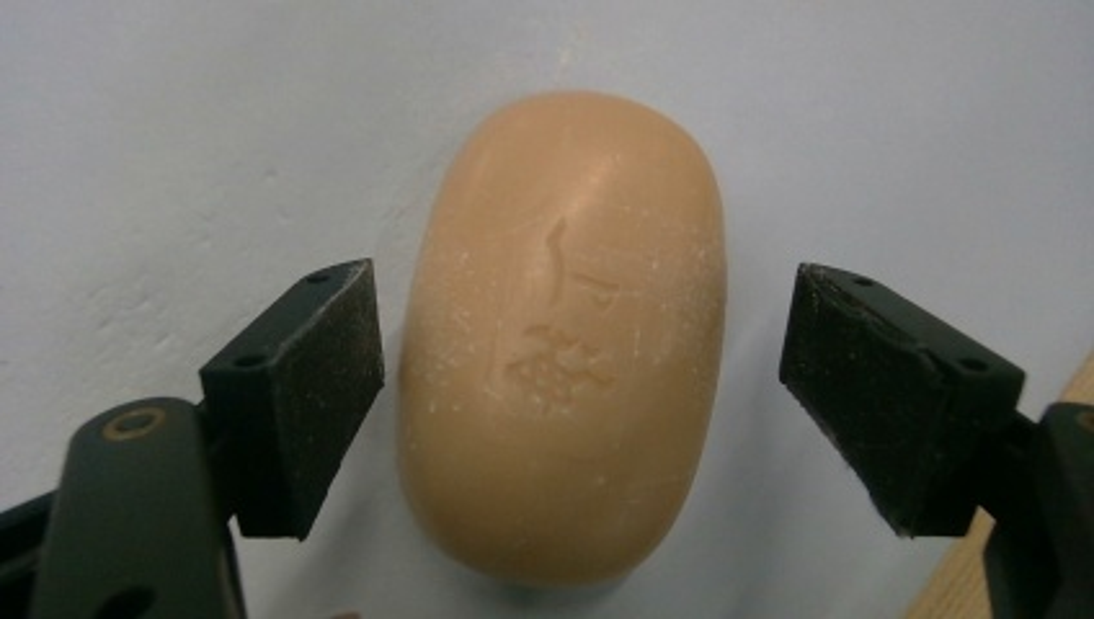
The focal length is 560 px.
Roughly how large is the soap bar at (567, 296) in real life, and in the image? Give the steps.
Real span ≈ 9.3 cm
Edges: (535, 585), (590, 92)
Apparent span = √((590 − 535)² + (585 − 92)²) = 496 px
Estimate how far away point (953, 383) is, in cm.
6.7
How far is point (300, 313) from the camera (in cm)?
8.0
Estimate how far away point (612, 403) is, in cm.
9.5
